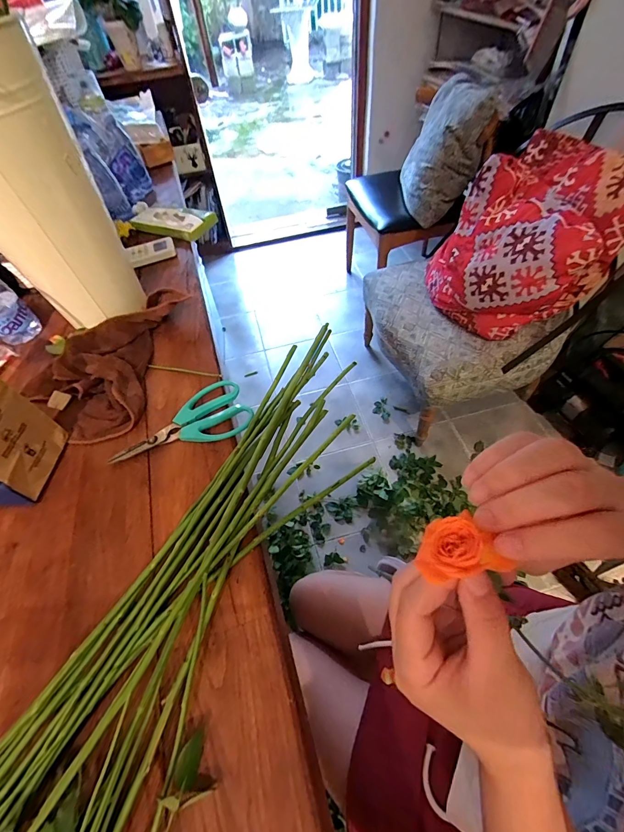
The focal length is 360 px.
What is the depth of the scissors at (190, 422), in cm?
46.3
